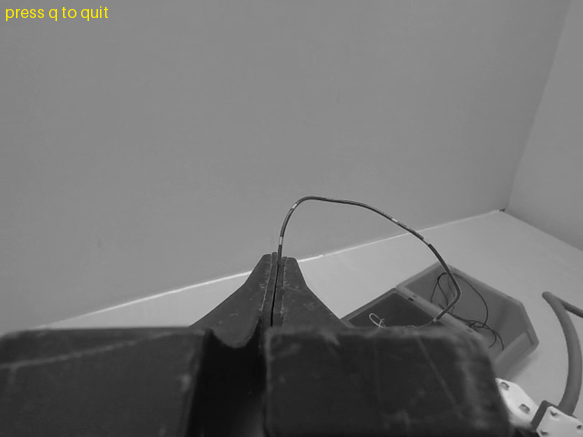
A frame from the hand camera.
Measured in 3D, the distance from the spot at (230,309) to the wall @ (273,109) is 0.543 meters.
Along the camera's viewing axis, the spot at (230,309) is 0.088 meters out.
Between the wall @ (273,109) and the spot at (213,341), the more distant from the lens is the wall @ (273,109).
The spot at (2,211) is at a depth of 0.507 meters.
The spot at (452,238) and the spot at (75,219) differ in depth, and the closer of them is the spot at (75,219).
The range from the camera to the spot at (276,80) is 0.568 meters.
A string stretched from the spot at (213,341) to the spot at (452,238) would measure 0.873 meters.
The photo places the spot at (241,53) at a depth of 0.529 meters.
